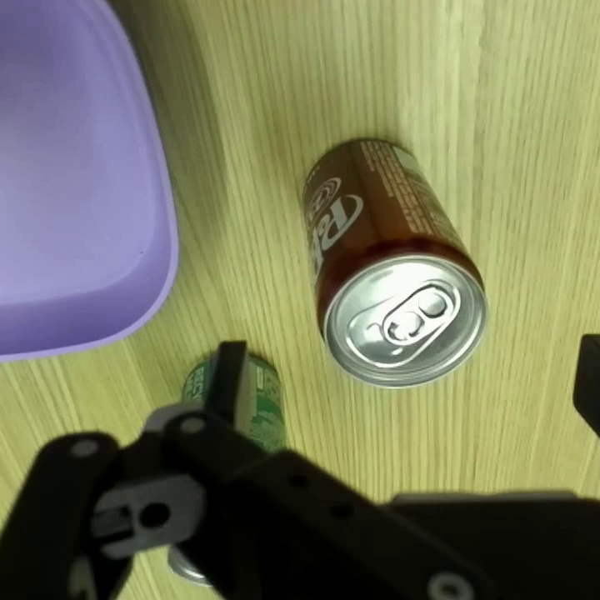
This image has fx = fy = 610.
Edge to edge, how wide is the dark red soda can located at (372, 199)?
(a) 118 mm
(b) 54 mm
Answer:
b
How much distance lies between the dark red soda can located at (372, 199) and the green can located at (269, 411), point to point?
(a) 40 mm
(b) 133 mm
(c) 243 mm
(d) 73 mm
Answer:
b
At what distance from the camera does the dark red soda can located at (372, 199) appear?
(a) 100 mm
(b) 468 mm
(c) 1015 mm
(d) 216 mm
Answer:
d
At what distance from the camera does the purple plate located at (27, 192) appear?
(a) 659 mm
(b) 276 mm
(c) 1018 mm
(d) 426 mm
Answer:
b
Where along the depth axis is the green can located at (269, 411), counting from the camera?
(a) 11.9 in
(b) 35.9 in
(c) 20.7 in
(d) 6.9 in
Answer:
a
